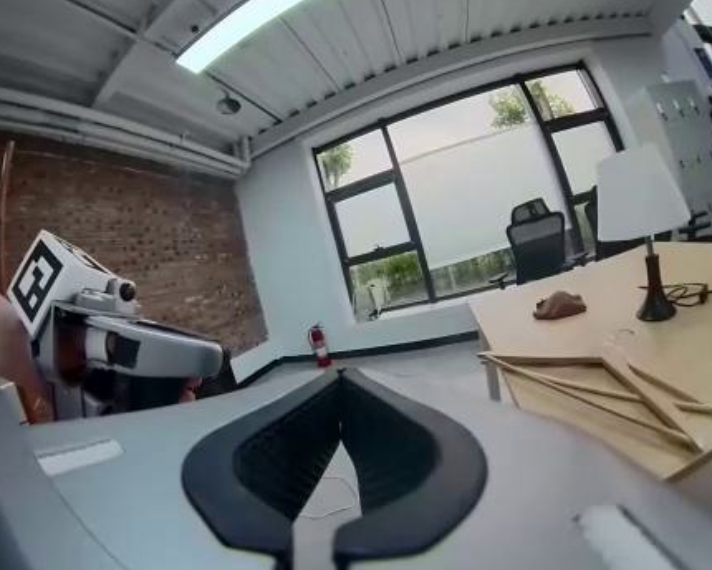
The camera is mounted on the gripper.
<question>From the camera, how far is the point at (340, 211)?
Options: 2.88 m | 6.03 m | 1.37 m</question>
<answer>2.88 m</answer>
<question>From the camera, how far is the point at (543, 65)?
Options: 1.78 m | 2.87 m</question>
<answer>1.78 m</answer>
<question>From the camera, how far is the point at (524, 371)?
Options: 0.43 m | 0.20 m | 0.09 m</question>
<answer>0.43 m</answer>
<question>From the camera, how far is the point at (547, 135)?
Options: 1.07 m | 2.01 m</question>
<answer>2.01 m</answer>
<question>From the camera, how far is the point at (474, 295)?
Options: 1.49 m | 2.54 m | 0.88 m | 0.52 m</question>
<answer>2.54 m</answer>
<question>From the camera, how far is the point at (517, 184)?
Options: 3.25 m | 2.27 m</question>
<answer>2.27 m</answer>
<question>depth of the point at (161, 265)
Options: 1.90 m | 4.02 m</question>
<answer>1.90 m</answer>
